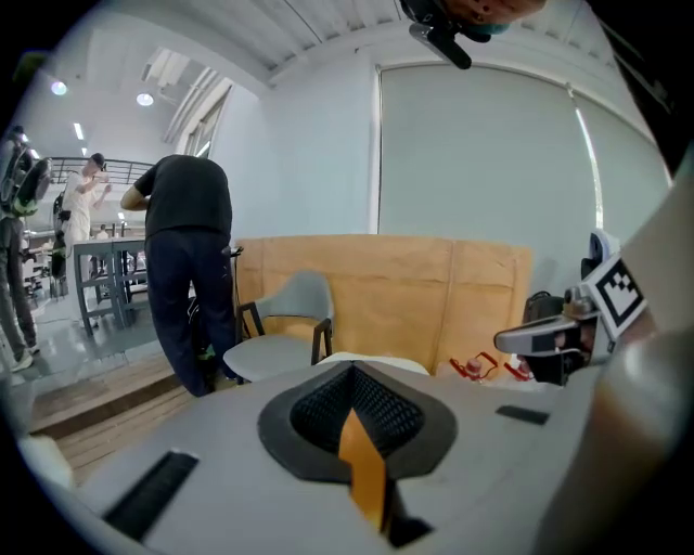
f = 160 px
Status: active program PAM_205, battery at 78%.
If you measured from the camera, would the spot at pixel (231, 366) or the spot at pixel (449, 272) be closer?
The spot at pixel (231, 366).

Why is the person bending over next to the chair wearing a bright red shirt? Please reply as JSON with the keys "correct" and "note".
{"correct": false, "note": "The shirt of the person bending over is black, not red."}

The spot at pixel (368, 302) — depth? No need to be exact.
34 inches.

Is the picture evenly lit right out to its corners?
No, the middle is bright but the corners fade to black.

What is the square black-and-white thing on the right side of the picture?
A printed fiducial marker

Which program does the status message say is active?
The active program is PAM_205.

I need to know which is nearer the camera, the spot at pixel (389, 151) or the spot at pixel (491, 197).
The spot at pixel (491, 197).

Give me the depth of the grey chair at (287, 325). No need to be exact.
42 inches.

